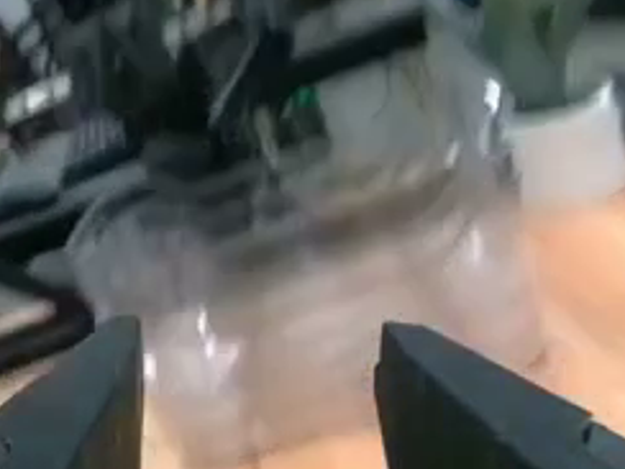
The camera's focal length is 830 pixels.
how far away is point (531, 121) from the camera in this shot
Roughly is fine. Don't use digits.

sixty-six centimetres

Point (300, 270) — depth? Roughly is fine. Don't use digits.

forty-five centimetres

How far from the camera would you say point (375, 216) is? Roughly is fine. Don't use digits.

forty-five centimetres

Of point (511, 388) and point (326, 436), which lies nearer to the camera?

point (511, 388)

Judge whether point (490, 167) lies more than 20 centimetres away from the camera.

yes

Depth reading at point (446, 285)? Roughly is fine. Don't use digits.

forty-seven centimetres

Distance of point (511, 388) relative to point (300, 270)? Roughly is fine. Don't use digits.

thirty-six centimetres

